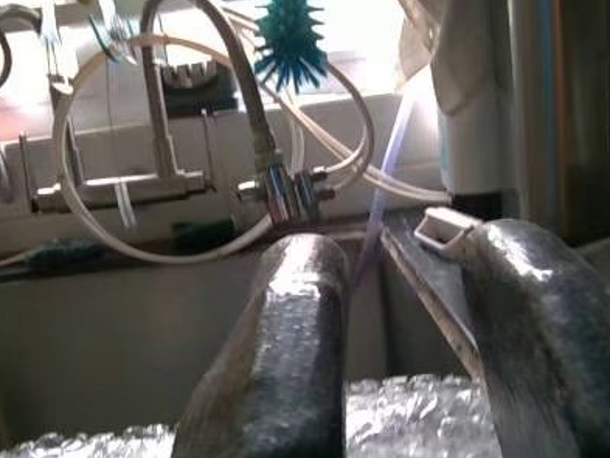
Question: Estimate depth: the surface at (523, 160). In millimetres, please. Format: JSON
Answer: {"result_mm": 429}

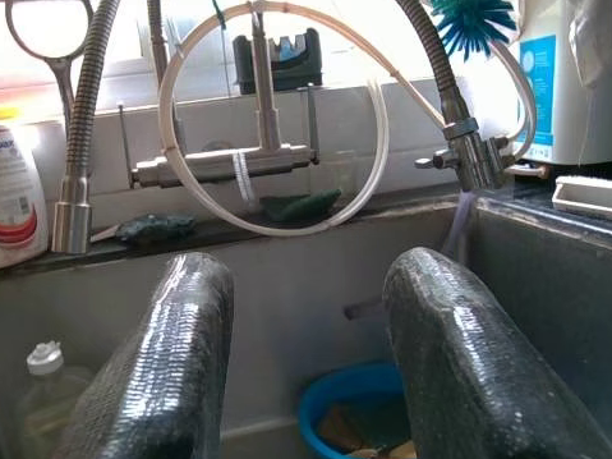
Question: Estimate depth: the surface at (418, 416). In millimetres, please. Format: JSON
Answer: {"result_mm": 86}

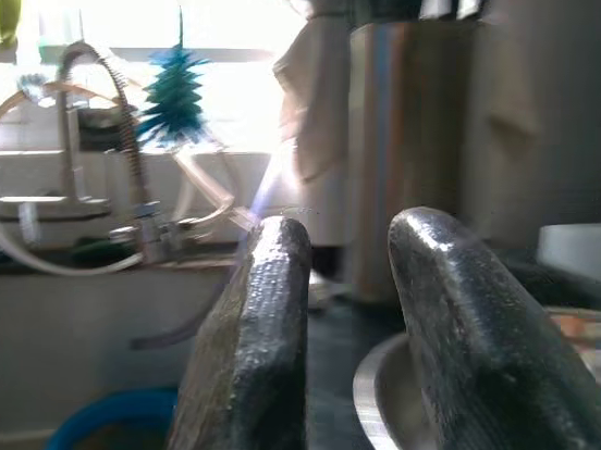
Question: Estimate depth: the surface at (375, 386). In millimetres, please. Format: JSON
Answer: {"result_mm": 207}

